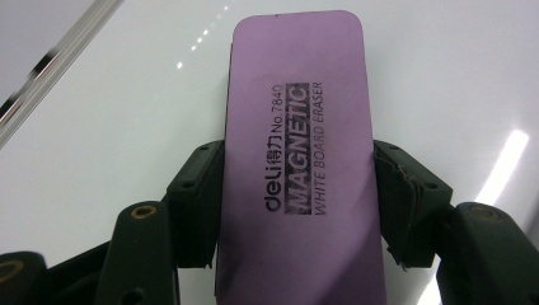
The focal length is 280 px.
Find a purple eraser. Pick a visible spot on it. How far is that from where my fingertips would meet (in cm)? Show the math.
Where the fingertips would meet: pixel (294, 168), depth ≈ 11.2 cm
Purple eraser: pixel (300, 257), depth ≈ 7.6 cm
Forward = object depth - fingertip depth = 7.6 - 11.2 = -3.6 cm
Right of the fingertips ≈ -0.2 cm
Down from the fingertips ≈ 2.2 cm
Distance = sqrt(forward^2 + right^2 + down^2) = sqrt((-3.6)^2 + (-0.2)^2 + 2.2^2) = 4.2 cm
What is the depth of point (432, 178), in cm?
6.9
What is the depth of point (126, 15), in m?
0.166
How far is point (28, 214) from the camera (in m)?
0.139
